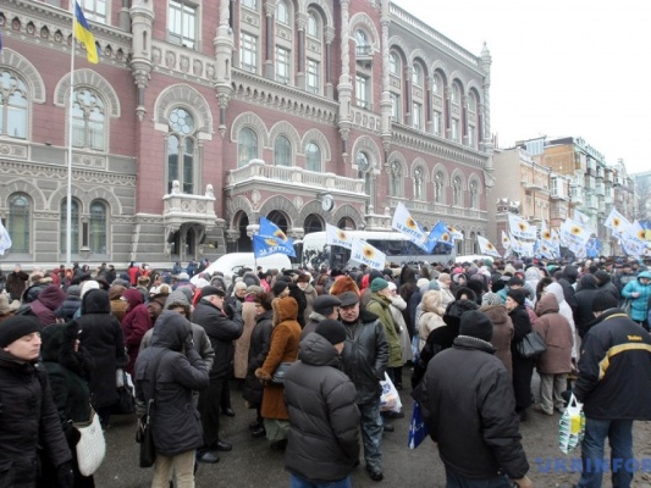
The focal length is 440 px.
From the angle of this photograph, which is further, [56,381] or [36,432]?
[56,381]

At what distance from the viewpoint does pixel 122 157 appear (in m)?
20.0

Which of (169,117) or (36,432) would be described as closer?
(36,432)

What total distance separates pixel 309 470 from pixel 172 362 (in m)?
1.40

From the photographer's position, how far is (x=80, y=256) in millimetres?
18709

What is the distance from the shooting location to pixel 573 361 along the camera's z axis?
7472 mm

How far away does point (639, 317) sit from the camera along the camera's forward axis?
30.0ft

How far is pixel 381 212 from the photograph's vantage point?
31.3 meters

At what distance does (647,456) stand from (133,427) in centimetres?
642

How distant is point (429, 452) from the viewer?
17.2ft

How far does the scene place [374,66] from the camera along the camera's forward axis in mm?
31489

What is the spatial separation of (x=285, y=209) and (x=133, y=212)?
24.0 ft

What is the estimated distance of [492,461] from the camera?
2974mm

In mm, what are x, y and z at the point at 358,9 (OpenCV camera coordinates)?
(2279, -16286, 30414)

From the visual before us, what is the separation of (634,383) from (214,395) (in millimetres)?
4213

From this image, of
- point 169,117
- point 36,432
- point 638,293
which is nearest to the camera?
point 36,432

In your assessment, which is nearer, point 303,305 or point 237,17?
point 303,305

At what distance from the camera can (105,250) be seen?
19513mm

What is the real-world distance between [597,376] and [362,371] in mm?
2122

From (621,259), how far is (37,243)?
25967 mm

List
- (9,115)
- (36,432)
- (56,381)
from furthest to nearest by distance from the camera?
(9,115), (56,381), (36,432)

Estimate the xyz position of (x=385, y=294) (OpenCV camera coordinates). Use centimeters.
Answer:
(81, 69, 597)

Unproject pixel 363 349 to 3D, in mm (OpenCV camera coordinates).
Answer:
(388, 1085, 4512)
